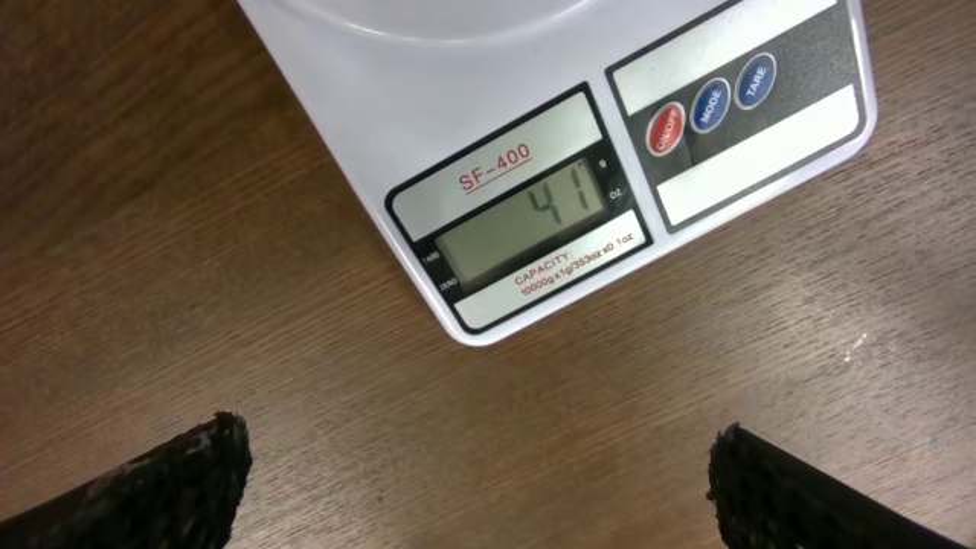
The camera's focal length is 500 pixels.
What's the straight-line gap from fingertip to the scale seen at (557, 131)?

9 centimeters

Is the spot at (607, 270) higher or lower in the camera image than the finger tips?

Higher

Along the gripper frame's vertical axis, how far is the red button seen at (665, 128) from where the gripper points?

Up by 5 centimeters

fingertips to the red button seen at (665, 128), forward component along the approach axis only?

8 centimeters

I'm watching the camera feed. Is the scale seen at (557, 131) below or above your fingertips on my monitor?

Above

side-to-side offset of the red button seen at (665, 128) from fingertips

Right by 5 centimeters

